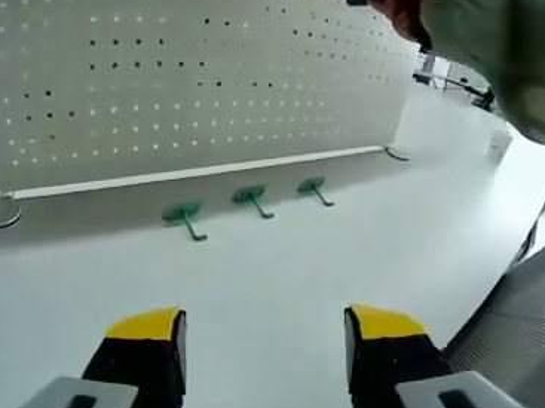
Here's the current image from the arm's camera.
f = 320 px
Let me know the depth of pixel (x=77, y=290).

0.231 metres

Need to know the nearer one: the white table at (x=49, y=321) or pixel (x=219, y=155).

the white table at (x=49, y=321)

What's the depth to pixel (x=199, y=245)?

0.313 metres

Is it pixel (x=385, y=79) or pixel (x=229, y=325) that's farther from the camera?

pixel (x=385, y=79)

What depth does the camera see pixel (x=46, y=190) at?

0.313 metres

